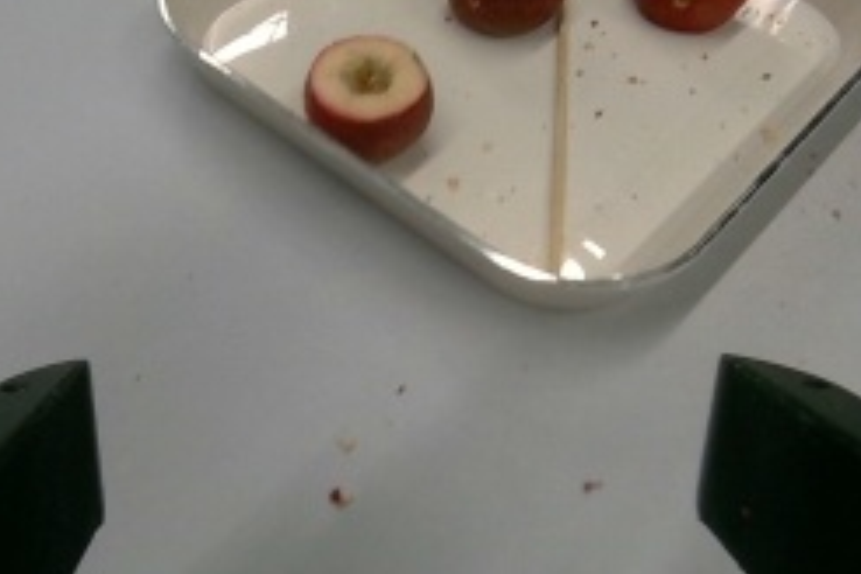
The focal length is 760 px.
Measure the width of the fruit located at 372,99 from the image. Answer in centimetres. 3.0cm.
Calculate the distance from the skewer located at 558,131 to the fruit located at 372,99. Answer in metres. 0.049m.
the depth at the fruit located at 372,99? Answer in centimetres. 16.8cm.
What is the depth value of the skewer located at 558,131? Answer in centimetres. 18.4cm.
